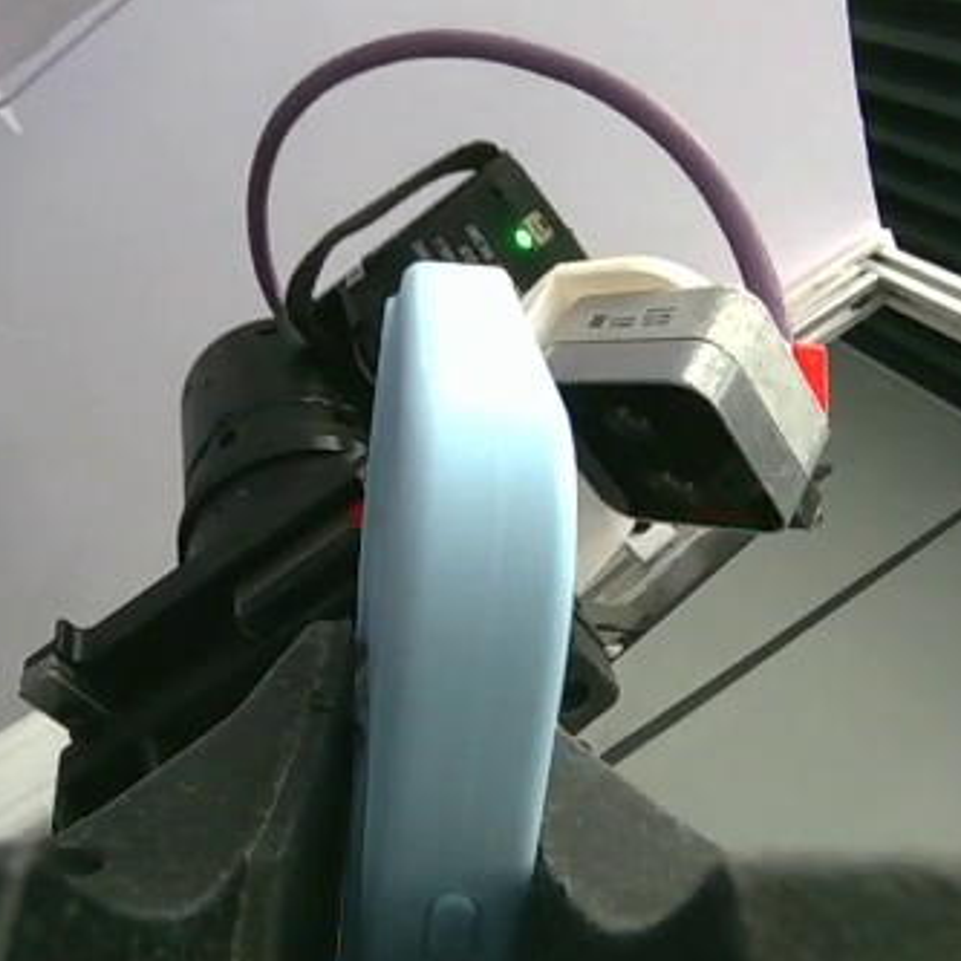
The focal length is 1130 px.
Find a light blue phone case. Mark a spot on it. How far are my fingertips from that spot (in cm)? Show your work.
Where the fingertips would meet: at (403, 652), depth ≈ 14.9 cm
Light blue phone case: at (468, 532), depth ≈ 7.8 cm
Forward = object depth − fingertip depth = 7.8 − 14.9 = -7.1 cm
Right of the fingertips ≈ 0.5 cm
Down from the fingertips ≈ -1.7 cm
Straight-line distance = √(forward² + right² + down²) = √((-7.1)² + 0.5² + (-1.7)²) = 7.3 cm
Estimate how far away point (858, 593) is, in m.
3.180
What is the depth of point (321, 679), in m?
0.119
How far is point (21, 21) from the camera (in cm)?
44.6
